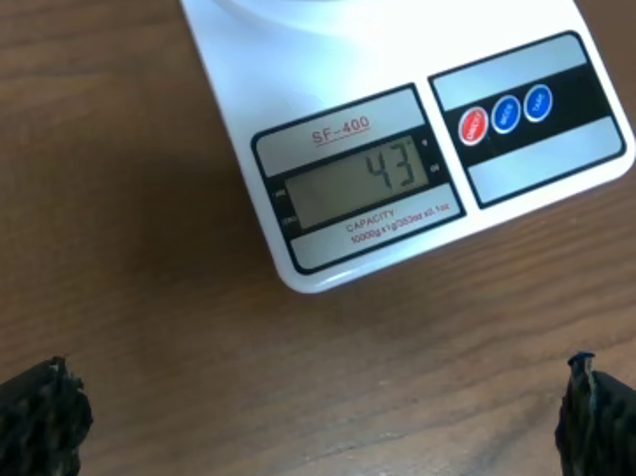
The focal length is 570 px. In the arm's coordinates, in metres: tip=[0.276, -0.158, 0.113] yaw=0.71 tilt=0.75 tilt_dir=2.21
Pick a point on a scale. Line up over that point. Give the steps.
Scale: pixel (422, 115)
Where the gripper would land: (303, 388)
Offset right in the picture ≈ 0.043 m
Offset up in the picture ≈ 0.101 m
Picture right, in the arm's axes = (cos(yaw), sin(yaw)) = (cos(0.71), sin(0.71)) = (0.758, 0.652)
Picture up, in the arm's axes = (-sin(yaw), cos(yaw)) = (-0.652, 0.758)
Move = offset right × picture right + offset up × picture up = 0.043 × (0.758, 0.652) + 0.101 × (-0.652, 0.758) = (-0.033, 0.105) m
Target = tip + move = (0.276, -0.158) + (-0.033, 0.105) = (0.243, -0.053) m
Distance to move = √((-0.033)² + 0.105²) = 0.110 m
Lined up before moving (within 0.02 m)? 0.110 ≥ 0.02, so no
